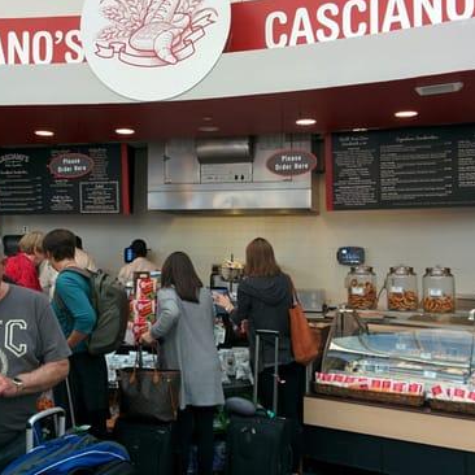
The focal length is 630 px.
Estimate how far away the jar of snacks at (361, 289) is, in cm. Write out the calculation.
Opposite edges: (361, 264), (361, 309)
True size ≈ 31.8 cm
Size in pixels = 309 - 264 = 45 px
Distance = focal length * true size / size in pixels = 630 * 31.8 / 45 = 445.2 cm
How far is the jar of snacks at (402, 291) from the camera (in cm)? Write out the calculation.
Opposite edges: (402, 265), (402, 311)
True size ≈ 32.1 cm
Size in pixels = 311 - 265 = 46 px
Distance = focal length * true size / size in pixels = 630 * 32.1 / 46 = 439.6 cm
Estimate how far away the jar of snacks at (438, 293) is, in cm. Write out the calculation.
Opposite edges: (438, 266), (438, 313)
True size ≈ 31.8 cm
Size in pixels = 313 - 266 = 47 px
Distance = focal length * true size / size in pixels = 630 * 31.8 / 47 = 426.3 cm
